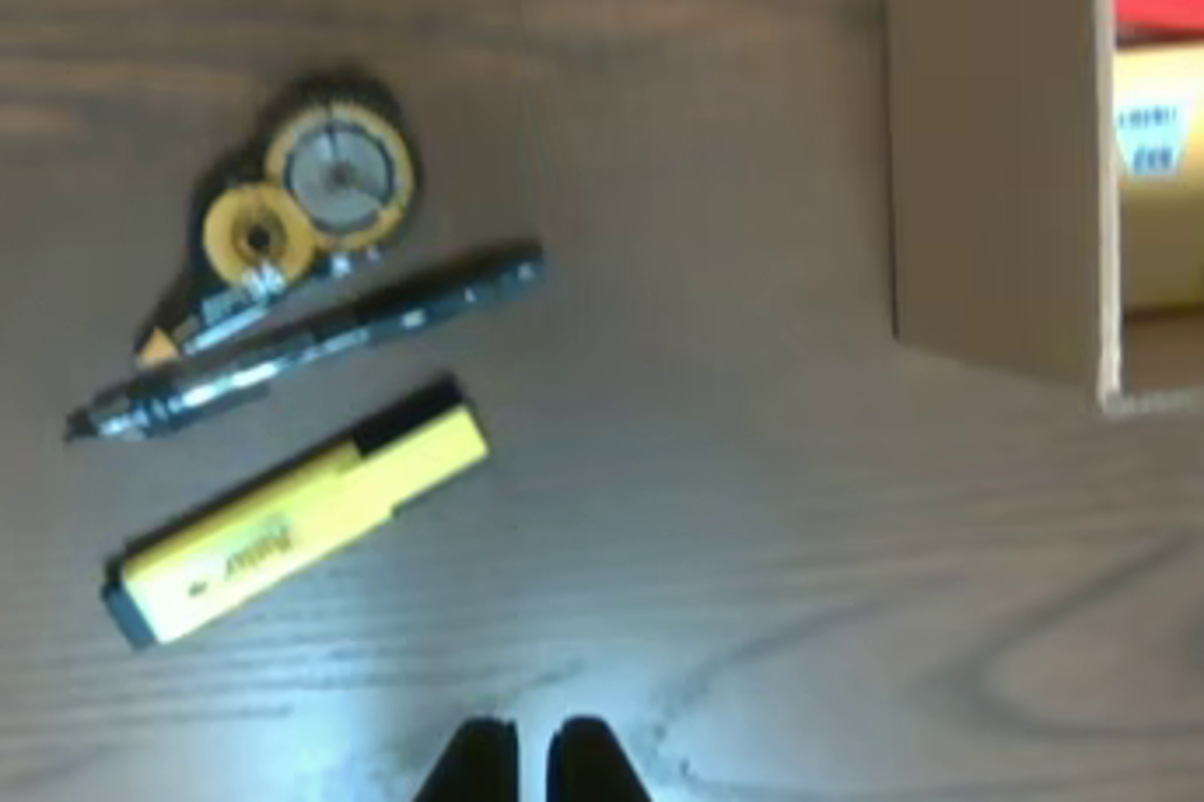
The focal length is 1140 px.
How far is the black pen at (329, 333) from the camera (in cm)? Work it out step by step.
Real size ~ 14.3 cm
Opposite edges: (72, 436), (540, 249)
Apparent size = sqrt((540 - 72)**2 + (436 - 249)**2) = 504 px
Distance = focal length * real size / apparent size = 1140 * 14.3 / 504 = 32.3 cm
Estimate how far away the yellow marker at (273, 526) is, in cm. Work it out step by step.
Real size ~ 11.4 cm
Opposite edges: (117, 615), (471, 416)
Apparent size = sqrt((471 - 117)**2 + (615 - 416)**2) = 406 px
Distance = focal length * real size / apparent size = 1140 * 11.4 / 406 = 32.0 cm
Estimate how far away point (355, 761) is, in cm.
35.0
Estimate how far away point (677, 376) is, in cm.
35.0
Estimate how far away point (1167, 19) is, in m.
0.341
